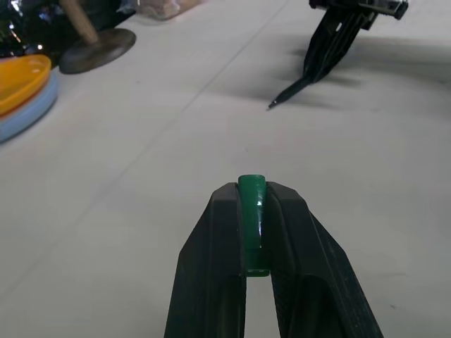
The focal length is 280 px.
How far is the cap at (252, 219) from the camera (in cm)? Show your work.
Real span ≈ 3.2 cm
Edge pixels: (251, 174), (254, 276)
Span in pixels = sqrt((254 - 251)^2 + (276 - 174)^2) = 102 px
Distance = focal length * real span / span in pixels = 280 * 3.2 / 102 = 8.8 cm
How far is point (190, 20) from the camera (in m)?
0.57
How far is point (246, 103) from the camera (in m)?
0.32
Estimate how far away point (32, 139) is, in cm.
40.3
